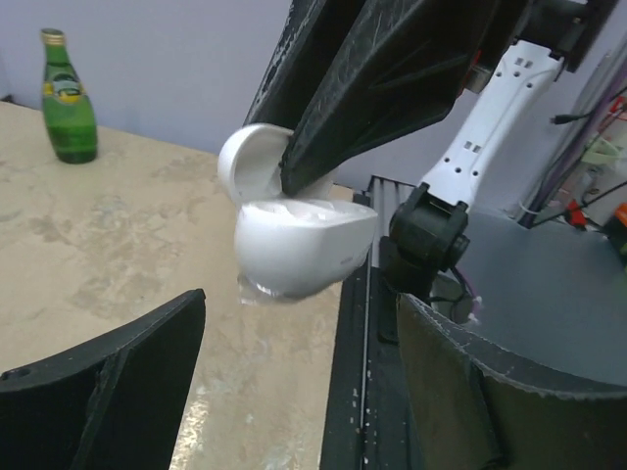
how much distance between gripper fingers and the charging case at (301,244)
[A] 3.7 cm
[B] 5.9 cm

B

